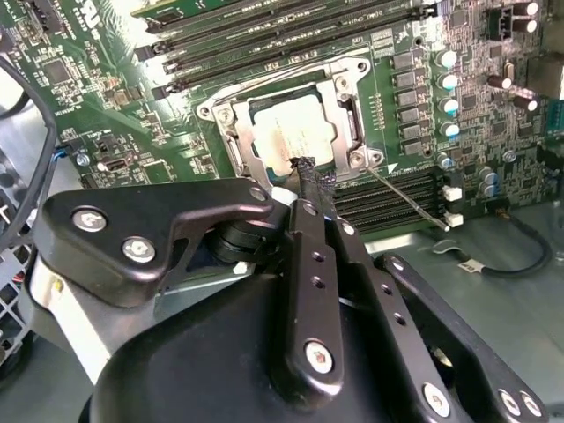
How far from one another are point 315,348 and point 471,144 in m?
0.200

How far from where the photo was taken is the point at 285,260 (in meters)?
0.093

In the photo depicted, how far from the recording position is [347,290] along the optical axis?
0.099 metres

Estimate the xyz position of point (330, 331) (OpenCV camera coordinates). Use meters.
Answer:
(0.010, 0.024, 0.069)

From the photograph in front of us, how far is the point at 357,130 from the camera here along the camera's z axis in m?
0.209

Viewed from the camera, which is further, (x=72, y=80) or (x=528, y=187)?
(x=528, y=187)

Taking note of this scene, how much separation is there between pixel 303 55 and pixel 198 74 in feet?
0.194

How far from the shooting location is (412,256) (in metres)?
0.234

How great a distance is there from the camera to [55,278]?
0.071 metres

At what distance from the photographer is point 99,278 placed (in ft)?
0.220

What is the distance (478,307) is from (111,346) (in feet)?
0.610

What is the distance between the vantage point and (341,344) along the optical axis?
0.068 meters

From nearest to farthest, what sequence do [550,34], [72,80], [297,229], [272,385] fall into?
[272,385] < [297,229] < [550,34] < [72,80]

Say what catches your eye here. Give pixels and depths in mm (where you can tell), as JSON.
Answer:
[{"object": "motherboard", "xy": [106, 115], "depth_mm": 210}, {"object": "thin wire locking lever", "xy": [405, 197]}, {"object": "cpu cover", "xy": [230, 124], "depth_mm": 207}]

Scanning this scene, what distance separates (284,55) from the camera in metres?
0.190

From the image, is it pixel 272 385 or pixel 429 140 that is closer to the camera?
pixel 272 385

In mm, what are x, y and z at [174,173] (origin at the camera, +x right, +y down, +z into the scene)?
(-69, -24, 228)

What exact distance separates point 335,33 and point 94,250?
169 millimetres
